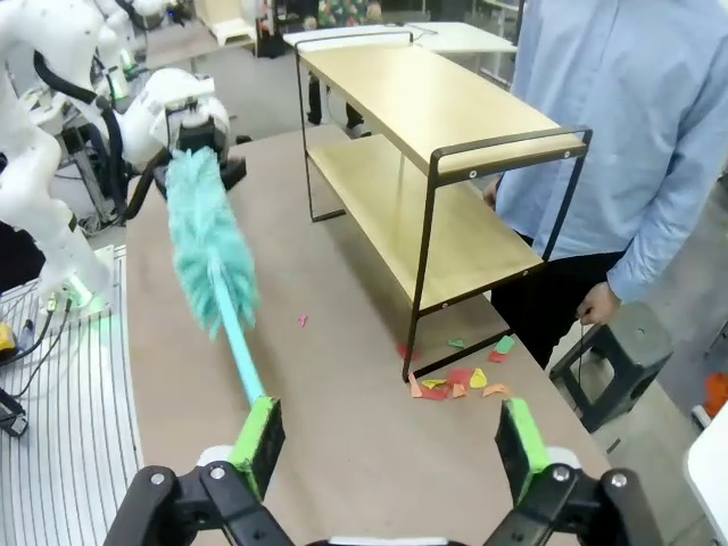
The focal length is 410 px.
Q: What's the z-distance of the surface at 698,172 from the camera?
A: 0.42 metres.
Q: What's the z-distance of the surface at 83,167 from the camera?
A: 2.15 metres.
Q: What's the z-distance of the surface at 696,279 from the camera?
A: 1.64 metres.
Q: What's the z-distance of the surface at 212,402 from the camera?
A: 0.58 metres.
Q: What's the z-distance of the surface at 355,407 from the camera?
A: 0.54 metres.
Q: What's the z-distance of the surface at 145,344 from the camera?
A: 0.67 metres.
